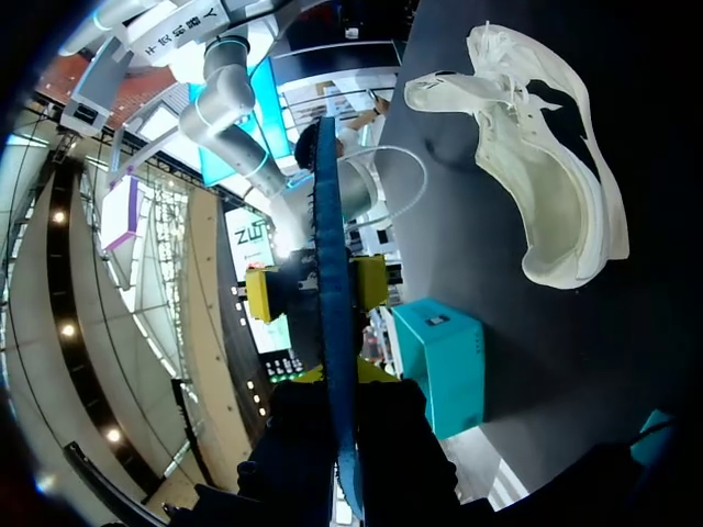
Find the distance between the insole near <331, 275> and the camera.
about 7.1 cm
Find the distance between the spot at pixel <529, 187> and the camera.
about 15.6 cm
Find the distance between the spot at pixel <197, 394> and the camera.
about 421.8 cm
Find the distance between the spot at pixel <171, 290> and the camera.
about 433.6 cm
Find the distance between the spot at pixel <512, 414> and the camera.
about 30.8 cm
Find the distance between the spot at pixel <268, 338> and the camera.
about 667.3 cm
